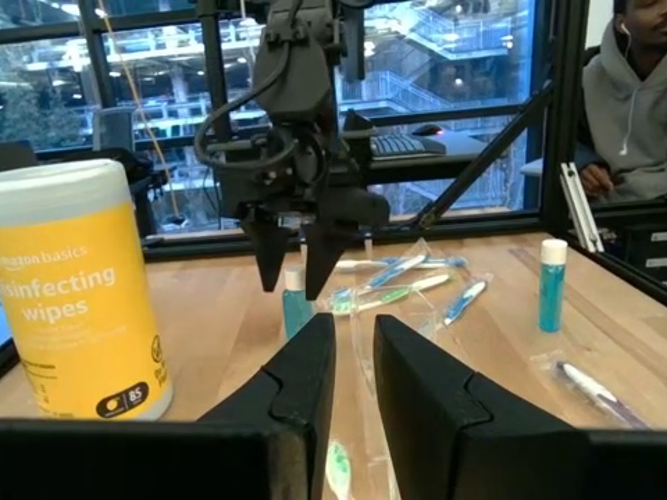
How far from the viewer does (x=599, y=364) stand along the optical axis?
41.1 centimetres

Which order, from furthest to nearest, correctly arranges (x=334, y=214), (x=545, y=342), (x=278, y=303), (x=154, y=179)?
(x=154, y=179)
(x=278, y=303)
(x=545, y=342)
(x=334, y=214)

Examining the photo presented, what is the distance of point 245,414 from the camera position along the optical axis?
5.9cm

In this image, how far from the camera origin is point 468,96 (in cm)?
345.6

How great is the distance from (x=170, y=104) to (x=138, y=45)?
454 millimetres

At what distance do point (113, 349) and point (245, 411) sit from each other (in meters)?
0.32

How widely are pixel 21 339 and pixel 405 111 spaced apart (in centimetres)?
342.7

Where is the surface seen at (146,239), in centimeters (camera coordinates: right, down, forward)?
(-36.1, -2.0, 84.7)

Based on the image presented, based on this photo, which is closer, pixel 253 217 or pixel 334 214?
pixel 334 214

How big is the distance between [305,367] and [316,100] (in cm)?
30.4

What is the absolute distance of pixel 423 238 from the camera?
767 mm

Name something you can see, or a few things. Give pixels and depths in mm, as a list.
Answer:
- yellow cylindrical canister [68, 292]: 301 mm

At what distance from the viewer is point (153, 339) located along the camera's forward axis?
0.37 m

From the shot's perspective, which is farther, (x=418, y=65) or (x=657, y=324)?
(x=418, y=65)

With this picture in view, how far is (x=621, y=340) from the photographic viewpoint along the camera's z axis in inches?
17.45

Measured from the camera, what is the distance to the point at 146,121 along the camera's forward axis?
3.06 meters

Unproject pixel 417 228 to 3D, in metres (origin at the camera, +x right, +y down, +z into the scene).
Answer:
(0.139, -0.036, 0.763)

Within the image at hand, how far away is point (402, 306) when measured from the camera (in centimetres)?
54.7
